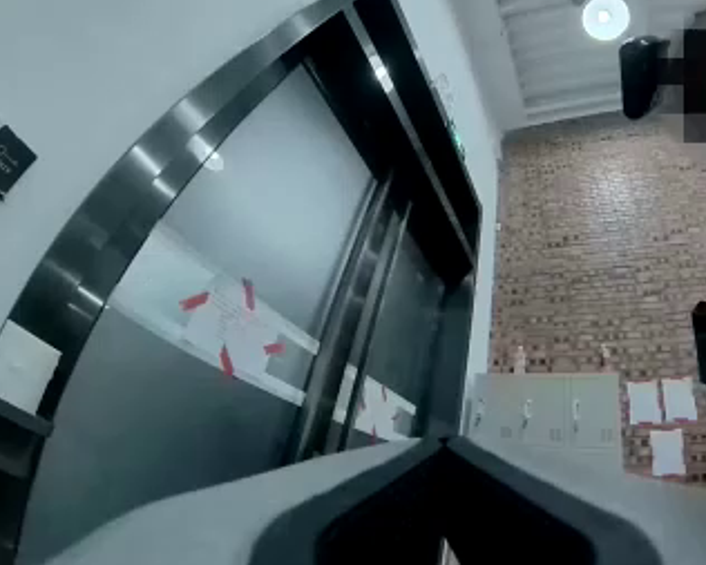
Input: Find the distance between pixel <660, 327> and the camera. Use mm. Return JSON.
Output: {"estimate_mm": 1722}
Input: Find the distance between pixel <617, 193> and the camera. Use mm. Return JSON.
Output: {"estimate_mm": 2615}
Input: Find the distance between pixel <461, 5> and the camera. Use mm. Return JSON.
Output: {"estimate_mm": 3290}
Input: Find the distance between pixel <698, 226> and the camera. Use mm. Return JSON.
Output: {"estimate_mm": 1912}
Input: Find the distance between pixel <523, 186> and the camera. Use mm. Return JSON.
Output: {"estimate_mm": 3399}
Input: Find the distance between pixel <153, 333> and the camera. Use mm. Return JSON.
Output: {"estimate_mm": 853}
